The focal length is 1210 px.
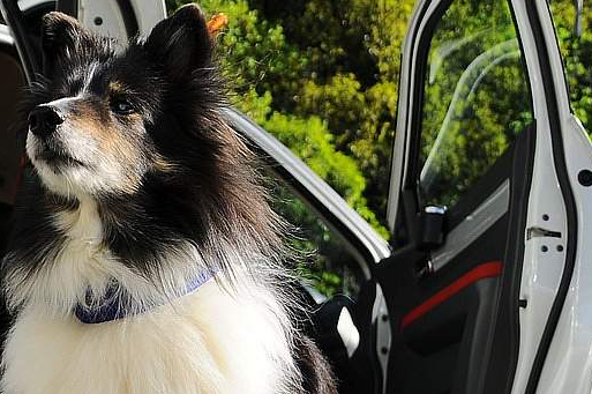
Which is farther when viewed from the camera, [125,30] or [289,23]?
[289,23]

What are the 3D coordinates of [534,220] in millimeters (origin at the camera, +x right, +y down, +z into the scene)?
(635, 64, 3377)

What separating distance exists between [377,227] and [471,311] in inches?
367

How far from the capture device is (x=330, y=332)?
395 cm

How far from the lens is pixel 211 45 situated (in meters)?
2.93

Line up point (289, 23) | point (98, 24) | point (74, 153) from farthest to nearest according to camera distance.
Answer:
1. point (289, 23)
2. point (98, 24)
3. point (74, 153)

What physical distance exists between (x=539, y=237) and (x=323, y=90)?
11.8m

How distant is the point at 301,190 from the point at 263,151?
0.30m

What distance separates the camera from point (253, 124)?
3.60 metres

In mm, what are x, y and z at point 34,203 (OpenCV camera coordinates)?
(-625, 15, 2846)

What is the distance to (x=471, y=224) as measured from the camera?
379 cm

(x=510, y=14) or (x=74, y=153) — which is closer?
(x=74, y=153)

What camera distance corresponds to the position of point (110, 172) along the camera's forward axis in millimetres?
2683

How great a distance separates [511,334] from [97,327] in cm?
122

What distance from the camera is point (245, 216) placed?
2.91m

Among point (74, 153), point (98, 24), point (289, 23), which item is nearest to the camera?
point (74, 153)

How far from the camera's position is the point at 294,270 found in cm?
324

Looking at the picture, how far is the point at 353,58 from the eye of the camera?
53.5 ft

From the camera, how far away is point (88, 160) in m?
2.63

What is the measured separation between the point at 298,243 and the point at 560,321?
848mm

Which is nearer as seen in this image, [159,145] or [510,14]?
[159,145]

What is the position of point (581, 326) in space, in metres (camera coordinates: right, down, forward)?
(0.75, 0.35, 3.35)

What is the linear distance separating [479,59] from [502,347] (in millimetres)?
1013
